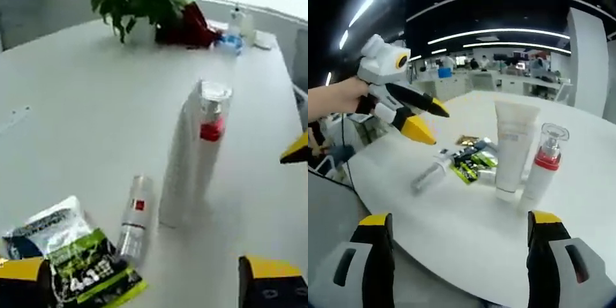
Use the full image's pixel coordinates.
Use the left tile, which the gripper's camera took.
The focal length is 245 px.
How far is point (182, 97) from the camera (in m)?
0.57
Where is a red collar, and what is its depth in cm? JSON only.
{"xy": [210, 133], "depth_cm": 23.7}
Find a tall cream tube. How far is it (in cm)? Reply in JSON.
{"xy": [181, 174], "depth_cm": 20.3}
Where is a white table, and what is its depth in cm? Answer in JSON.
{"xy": [52, 126], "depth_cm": 46.7}
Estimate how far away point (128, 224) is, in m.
0.27
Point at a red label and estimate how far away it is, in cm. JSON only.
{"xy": [138, 205], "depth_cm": 28.7}
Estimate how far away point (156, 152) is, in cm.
41.0
